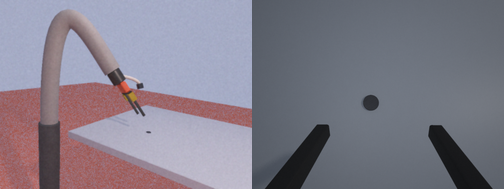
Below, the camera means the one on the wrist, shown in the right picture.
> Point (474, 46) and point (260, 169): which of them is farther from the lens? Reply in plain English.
Point (474, 46), I'd say.
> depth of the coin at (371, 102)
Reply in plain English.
Maybe 19.4 cm.
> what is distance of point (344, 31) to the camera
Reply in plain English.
About 22.0 cm.
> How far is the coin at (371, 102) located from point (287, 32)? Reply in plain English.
Around 15.9 cm, point to point.
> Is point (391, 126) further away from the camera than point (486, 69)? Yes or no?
No
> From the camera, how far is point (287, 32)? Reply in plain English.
Maybe 20.1 cm.
